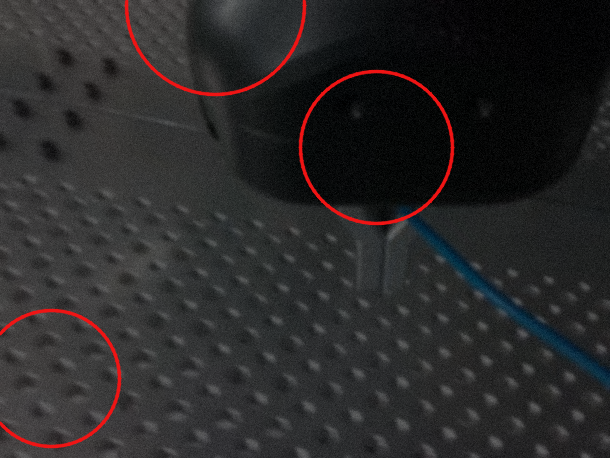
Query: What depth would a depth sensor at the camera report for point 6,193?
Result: 12.0 inches
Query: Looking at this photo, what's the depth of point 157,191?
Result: 12.6 inches
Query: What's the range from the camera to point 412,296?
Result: 11.4 inches
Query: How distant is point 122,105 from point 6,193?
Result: 3.7 inches
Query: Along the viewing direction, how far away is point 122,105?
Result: 14.5 inches
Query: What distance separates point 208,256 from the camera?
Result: 11.5 inches
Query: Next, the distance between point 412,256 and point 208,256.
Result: 4.2 inches
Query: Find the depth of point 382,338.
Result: 10.6 inches
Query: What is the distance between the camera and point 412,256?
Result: 12.2 inches
